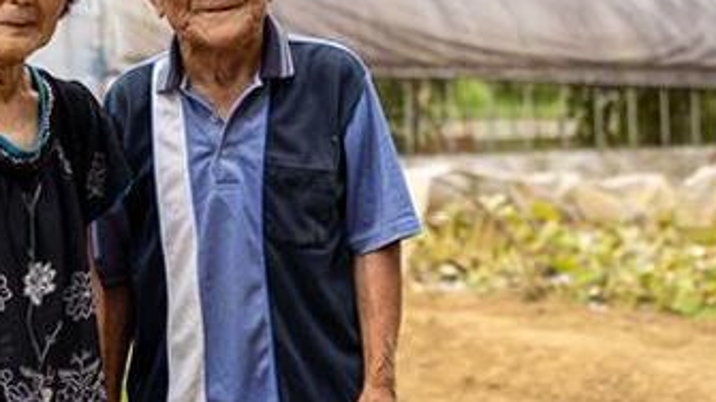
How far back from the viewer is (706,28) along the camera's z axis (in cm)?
1696

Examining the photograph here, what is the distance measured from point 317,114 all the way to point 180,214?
266mm

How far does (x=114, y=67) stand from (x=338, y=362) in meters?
9.00

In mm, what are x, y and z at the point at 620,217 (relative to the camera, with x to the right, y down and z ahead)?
(1798, 109, 11368)

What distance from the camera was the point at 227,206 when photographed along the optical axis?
2.53 metres

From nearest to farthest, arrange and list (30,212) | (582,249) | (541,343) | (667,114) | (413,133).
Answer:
(30,212) → (541,343) → (582,249) → (413,133) → (667,114)

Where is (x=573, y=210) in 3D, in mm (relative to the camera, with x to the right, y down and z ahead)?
(1481, 65, 11394)

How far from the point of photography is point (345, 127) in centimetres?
260

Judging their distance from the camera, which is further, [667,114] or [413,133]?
[667,114]

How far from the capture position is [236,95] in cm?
259

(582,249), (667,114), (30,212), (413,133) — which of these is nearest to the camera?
(30,212)

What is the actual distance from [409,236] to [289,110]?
28 centimetres

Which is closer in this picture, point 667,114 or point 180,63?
point 180,63

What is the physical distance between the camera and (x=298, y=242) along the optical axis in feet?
8.34

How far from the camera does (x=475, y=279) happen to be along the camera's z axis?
953 centimetres

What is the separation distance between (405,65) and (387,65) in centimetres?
19

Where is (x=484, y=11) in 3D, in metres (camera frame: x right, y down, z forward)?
(1.12, -1.69, 14.74)

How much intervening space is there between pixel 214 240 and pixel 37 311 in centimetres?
34

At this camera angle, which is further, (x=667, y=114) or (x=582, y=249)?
(x=667, y=114)

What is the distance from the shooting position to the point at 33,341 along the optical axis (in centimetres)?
229

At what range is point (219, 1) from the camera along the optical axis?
8.24 feet

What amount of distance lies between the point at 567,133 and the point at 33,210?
13469 mm

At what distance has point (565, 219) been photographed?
11354 millimetres
